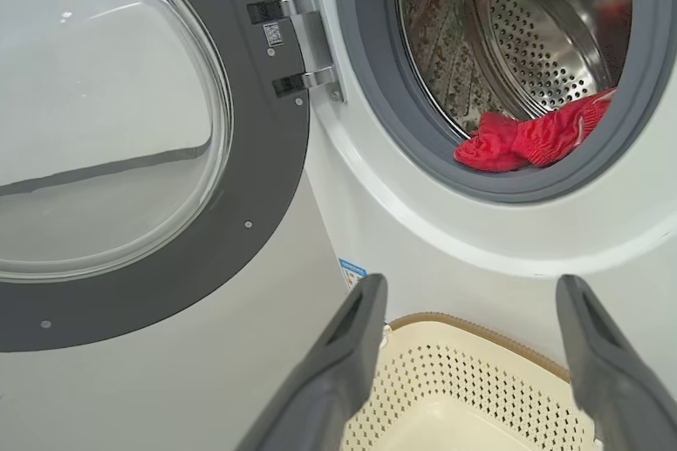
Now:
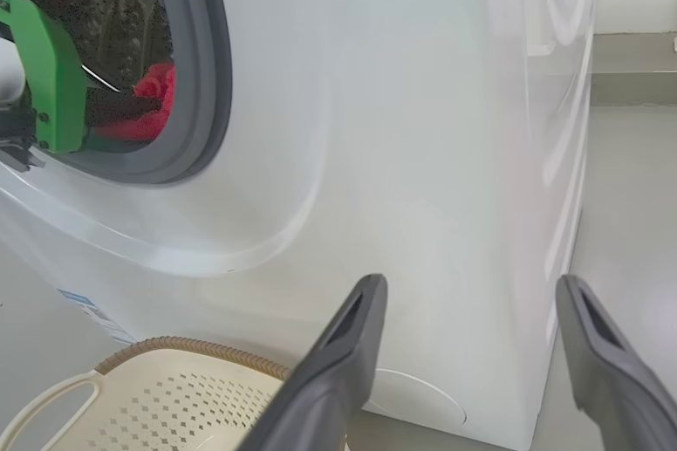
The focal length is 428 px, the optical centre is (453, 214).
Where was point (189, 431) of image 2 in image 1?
[421, 392]
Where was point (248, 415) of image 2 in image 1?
[474, 391]
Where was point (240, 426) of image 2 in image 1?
[461, 399]
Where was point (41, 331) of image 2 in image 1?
[283, 288]
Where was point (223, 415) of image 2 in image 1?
[450, 387]
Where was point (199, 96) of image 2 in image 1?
[597, 153]
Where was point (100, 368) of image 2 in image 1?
[391, 325]
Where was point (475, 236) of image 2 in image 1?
out of view
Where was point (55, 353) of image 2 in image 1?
[297, 307]
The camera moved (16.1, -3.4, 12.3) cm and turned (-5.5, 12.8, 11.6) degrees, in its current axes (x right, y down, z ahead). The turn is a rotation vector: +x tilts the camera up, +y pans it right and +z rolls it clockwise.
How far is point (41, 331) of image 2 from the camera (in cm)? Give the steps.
In image 1: (283, 288)
Lens distortion: too large to triangulate
Depth by eye ≈ 65.6 cm
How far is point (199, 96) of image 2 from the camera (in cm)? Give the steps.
In image 1: (597, 153)
Lens distortion: small
With the camera's turn undone = (597, 153) rotated by (5.5, -12.8, -11.6) degrees = (480, 96)
Disparity in x = 480 - 199 = 281 px
Pixels from centre = 480 - 453 = 27 px
Depth = (focal length * move right - pixels from centre * move ahead) / disparity = (428 * 16.1 - 27 * 12.3) / 281 = (6890.8 - 332.1) / 281 = 6558.7 / 281 = 23.3 cm
